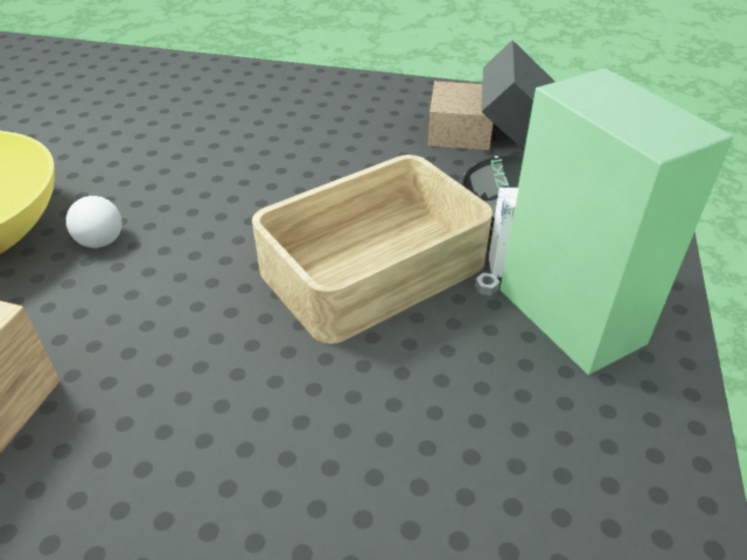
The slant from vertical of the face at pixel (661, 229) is 0°.
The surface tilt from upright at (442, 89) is 90°.
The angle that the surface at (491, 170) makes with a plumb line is 30°.
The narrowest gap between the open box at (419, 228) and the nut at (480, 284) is 0.9 centimeters.
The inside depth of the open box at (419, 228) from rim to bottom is 4.7 centimeters.
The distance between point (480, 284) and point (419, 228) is 8.7 centimeters.
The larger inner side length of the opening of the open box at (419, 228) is 15.4 centimeters.
